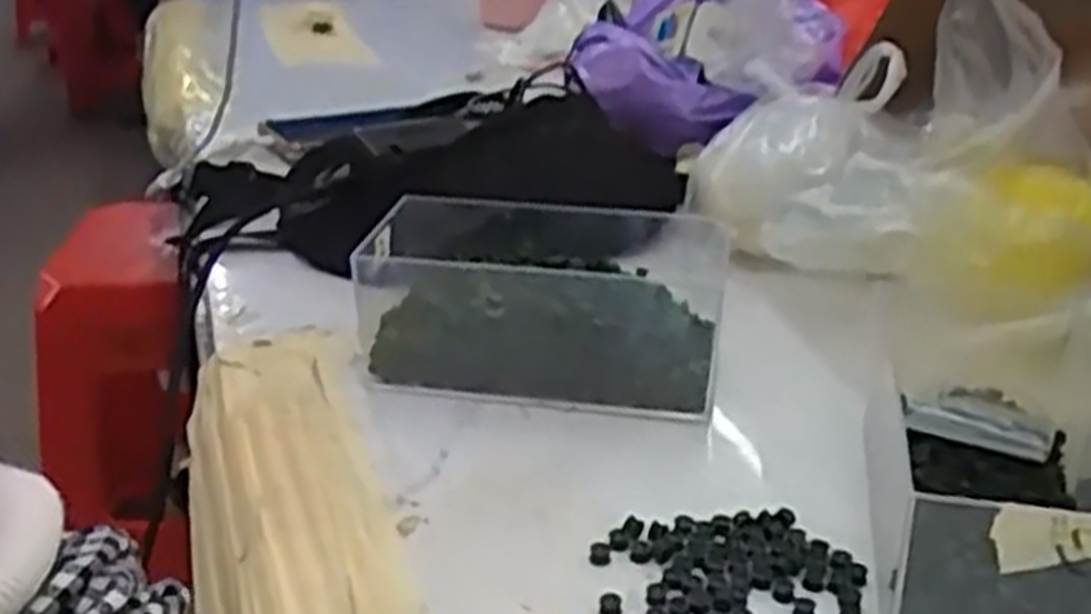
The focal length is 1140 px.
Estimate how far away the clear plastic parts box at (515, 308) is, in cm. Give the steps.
Opposite edges: (351, 274), (721, 313)
True size ≈ 19.2 cm
Apparent size = √((721 − 351)² + (313 − 274)²) = 372 px
Distance from the camera = focal length × true size ÷ apparent size = 1140 × 19.2 ÷ 372 = 58.8 cm
